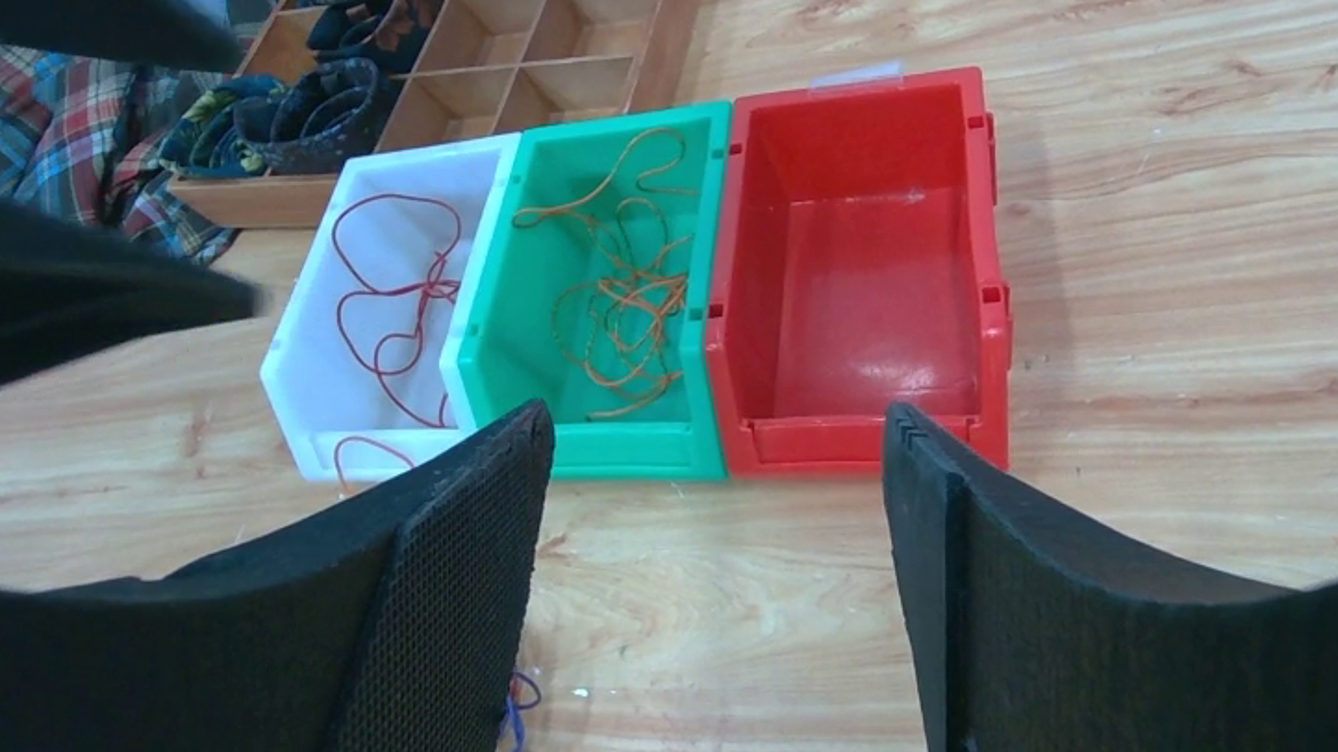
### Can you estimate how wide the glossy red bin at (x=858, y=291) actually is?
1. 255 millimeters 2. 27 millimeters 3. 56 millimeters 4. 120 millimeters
4.

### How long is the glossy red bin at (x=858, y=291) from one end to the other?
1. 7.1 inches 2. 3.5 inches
1.

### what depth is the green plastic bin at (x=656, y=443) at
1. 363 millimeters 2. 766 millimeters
1.

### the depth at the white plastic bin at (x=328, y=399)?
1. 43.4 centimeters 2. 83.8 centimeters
1.

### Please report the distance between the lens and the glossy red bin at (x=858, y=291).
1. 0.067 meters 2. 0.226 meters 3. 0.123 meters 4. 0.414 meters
4.

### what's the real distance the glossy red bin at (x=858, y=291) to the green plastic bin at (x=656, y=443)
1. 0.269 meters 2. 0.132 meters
2.

